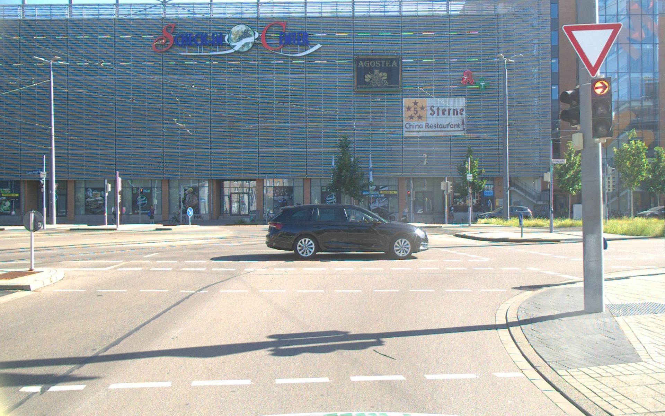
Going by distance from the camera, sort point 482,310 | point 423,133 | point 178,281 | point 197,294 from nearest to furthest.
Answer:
point 482,310, point 197,294, point 178,281, point 423,133

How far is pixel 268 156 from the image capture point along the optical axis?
6264 centimetres

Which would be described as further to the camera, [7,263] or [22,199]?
[22,199]

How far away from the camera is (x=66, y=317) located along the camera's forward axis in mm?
7408

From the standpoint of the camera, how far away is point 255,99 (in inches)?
2472

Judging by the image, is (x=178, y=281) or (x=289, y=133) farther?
(x=289, y=133)

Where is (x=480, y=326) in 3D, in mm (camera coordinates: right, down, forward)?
(1865, 1524, 7325)

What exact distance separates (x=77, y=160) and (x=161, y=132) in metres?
10.1

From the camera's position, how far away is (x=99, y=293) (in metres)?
9.50

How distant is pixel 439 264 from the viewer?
1428cm

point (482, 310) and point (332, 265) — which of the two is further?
point (332, 265)

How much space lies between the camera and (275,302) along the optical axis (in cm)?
887

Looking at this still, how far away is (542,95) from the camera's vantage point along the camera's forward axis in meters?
68.1

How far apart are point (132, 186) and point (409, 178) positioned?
31.7 meters

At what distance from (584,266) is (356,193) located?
4121 centimetres

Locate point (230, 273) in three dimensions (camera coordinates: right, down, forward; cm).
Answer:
(-234, 143, 1223)

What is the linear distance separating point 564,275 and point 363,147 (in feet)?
166

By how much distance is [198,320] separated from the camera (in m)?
7.35

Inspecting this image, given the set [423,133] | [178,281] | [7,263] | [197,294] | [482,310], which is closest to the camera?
[482,310]

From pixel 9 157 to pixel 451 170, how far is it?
49.8 metres

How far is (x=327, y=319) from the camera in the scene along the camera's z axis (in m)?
7.71

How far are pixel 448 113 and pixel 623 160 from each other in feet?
72.3

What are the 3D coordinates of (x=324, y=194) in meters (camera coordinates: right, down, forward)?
(-1.49, -1.11, 63.15)
